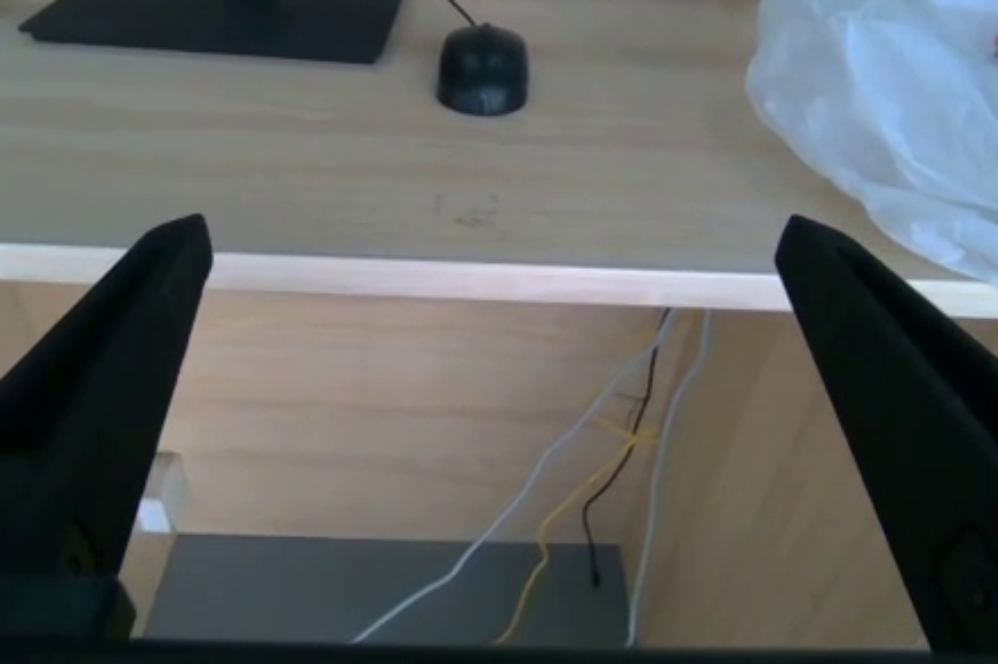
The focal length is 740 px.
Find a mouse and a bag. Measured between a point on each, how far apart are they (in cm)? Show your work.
Mouse: at (483, 51), depth ≈ 42.8 cm
Bag: at (962, 64), depth ≈ 30.1 cm
Offset in the image plane ≈ 19.4 cm
Depth offset = 42.8 - 30.1 = 12.7 cm
Distance = sqrt(offset in the image plane^2 + depth offset^2) = sqrt(19.4^2 + 12.7^2) = 23.2 cm
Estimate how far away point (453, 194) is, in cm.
35.1
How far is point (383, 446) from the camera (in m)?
1.109
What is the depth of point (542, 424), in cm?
107.1
